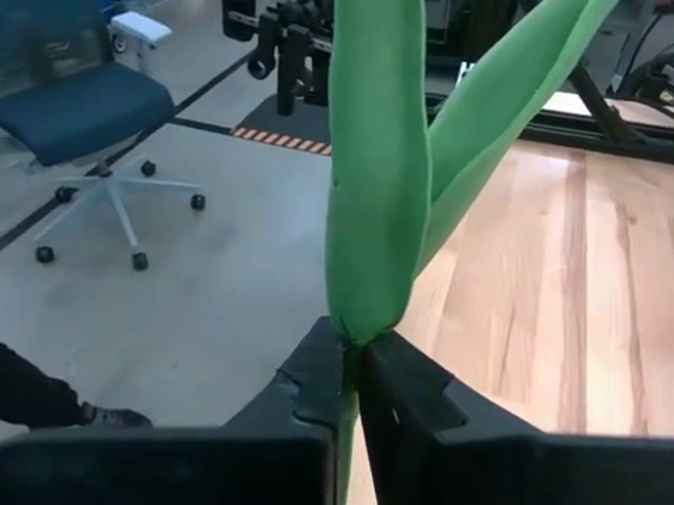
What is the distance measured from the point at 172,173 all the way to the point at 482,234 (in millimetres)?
1851

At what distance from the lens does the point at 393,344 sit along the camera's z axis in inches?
3.52

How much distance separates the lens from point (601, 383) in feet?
1.405

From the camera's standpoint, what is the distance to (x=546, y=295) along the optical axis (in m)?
0.503

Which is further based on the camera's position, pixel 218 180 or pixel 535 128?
pixel 218 180

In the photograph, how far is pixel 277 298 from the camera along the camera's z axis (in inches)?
62.36

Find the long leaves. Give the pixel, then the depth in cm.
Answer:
(378, 167), 8.9 cm

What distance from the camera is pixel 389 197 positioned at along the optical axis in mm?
90

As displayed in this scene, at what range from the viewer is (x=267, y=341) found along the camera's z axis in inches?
57.40

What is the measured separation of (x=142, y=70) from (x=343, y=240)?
183.9 cm

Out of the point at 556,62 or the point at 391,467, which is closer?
the point at 391,467

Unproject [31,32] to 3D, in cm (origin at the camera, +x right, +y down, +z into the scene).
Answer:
(-104.5, -75.2, 148.9)

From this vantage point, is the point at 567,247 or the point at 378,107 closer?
the point at 378,107

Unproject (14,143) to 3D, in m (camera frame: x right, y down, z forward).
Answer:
(-1.072, -0.362, 1.444)

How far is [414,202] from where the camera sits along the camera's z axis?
9.1cm

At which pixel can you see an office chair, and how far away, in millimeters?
(70, 97), 1505 millimeters

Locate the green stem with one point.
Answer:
(350, 368)

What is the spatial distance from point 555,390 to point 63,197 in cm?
211.2

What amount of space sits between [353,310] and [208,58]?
338.6cm

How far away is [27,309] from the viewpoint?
1.537 m
